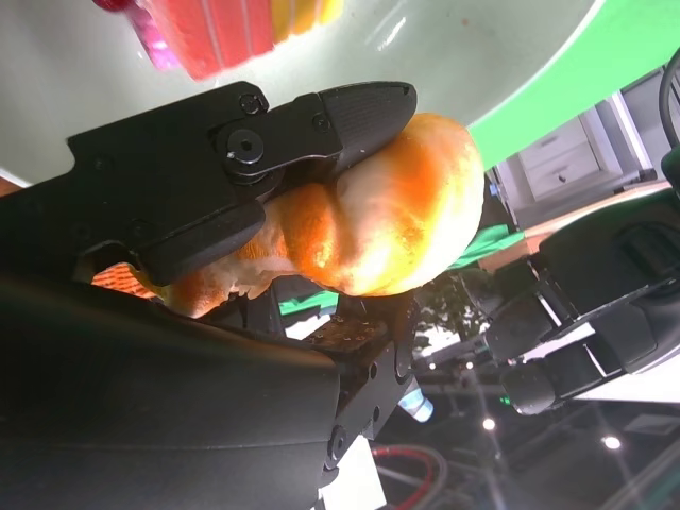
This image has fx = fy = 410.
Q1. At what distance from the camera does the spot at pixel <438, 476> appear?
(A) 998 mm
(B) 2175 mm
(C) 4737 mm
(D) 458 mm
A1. C

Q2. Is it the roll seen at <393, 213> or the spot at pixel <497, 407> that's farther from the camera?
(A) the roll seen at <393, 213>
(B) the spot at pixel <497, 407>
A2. B

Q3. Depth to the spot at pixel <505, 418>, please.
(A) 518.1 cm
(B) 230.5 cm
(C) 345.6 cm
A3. A

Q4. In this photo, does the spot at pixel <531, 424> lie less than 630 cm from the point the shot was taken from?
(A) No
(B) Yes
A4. B

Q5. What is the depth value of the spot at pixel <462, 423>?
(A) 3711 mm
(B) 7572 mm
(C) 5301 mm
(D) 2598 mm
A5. C

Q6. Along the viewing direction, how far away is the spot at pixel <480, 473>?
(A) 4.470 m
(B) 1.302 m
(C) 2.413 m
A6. A

